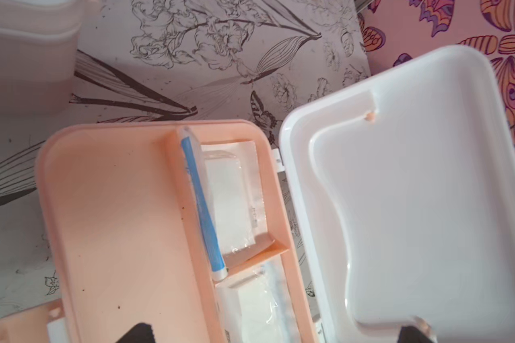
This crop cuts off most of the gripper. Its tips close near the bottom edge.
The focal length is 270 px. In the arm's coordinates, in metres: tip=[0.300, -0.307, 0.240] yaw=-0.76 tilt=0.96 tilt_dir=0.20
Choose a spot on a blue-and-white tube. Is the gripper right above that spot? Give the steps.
Blue-and-white tube: at (202, 206)
Going straight down, the gripper lands at: (167, 305)
Error right in the image ≈ 0.006 m
Error up in the image ≈ 0.060 m
Image right, in the arm's axes = (cos(yaw), sin(yaw)) = (cos(-0.76), sin(-0.76)) = (0.725, -0.689)
Image up, in the arm's axes = (-sin(yaw), cos(yaw)) = (0.689, 0.725)
Move = error right × image right + error up × image up = 0.006 × (0.725, -0.689) + 0.060 × (0.689, 0.725) = (0.046, 0.039) m
New position = tip + move = (0.300, -0.307) + (0.046, 0.039) = (0.346, -0.268) m
Distance to move = √(0.046² + 0.039²) = 0.060 m
Lined up (within 0.02 m)? 0.060 ≥ 0.02, so no
